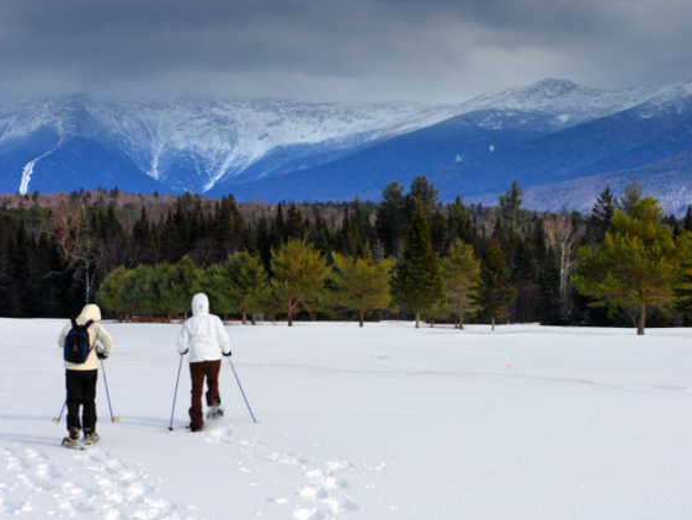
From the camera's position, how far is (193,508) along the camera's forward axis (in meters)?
6.63

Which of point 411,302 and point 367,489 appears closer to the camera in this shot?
point 367,489

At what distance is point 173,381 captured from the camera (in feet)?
56.1

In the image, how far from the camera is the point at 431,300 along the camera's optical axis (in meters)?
62.4

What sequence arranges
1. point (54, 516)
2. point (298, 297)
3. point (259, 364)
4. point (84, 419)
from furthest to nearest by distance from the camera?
point (298, 297)
point (259, 364)
point (84, 419)
point (54, 516)

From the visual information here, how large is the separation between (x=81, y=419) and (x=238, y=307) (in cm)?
5121

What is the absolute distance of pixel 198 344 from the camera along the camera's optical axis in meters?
10.7

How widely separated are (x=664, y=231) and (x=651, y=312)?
19779mm

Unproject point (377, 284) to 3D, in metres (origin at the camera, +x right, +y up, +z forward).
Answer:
(2.80, -2.16, 61.25)

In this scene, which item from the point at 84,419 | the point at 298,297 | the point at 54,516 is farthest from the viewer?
the point at 298,297

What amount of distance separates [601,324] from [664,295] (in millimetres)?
26213

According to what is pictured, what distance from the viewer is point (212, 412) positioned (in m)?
10.9

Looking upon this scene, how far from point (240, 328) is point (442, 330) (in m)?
16.5

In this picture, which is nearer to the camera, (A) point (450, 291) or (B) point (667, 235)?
(B) point (667, 235)

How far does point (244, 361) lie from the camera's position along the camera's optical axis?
76.9 feet

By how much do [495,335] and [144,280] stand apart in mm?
43780

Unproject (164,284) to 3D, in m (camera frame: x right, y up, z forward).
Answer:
(-18.96, -2.52, 70.44)

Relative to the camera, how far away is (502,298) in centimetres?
6856

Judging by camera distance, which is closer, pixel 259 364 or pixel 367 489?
pixel 367 489

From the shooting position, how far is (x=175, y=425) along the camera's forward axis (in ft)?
36.2

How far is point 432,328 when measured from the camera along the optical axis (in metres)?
63.1

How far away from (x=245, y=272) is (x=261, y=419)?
49.3m

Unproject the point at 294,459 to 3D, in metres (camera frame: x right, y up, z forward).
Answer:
(-0.64, -2.49, 8.59)
